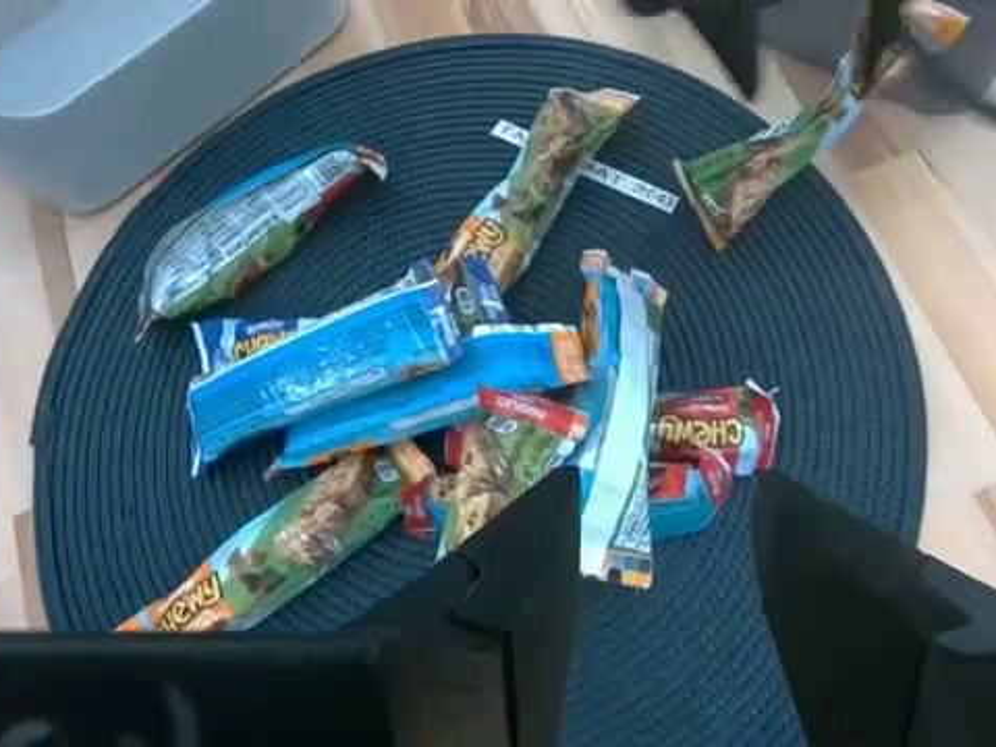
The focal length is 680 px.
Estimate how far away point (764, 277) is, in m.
0.299
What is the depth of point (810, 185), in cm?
30.9
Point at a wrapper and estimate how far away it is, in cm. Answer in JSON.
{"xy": [237, 237], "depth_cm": 29.6}
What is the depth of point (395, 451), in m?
0.268
